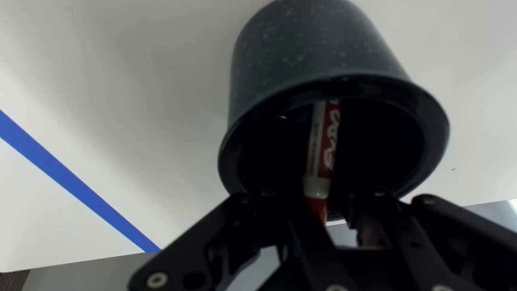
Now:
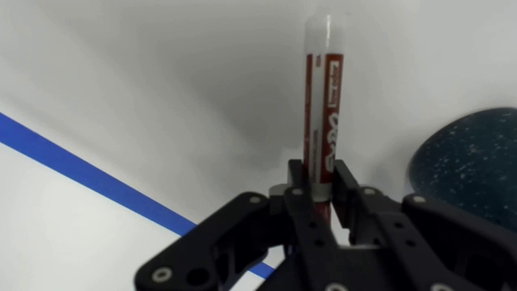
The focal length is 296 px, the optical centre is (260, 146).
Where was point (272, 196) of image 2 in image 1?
on the gripper
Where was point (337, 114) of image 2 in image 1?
moved
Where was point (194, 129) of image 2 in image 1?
out of view
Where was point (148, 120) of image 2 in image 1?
out of view
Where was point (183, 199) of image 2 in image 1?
out of view
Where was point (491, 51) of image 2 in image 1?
out of view
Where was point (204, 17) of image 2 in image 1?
out of view
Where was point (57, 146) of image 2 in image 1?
out of view
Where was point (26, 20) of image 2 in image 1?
out of view
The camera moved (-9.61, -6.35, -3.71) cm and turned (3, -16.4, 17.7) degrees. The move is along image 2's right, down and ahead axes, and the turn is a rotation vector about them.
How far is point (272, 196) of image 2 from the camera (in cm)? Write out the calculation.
Same point in image 1: it moves with the camera, so can't triangulate
Estimated depth: about 13.2 cm
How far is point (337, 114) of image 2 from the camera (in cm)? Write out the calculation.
Same point in image 1: it moved, so can't triangulate
Estimated depth: about 14.2 cm
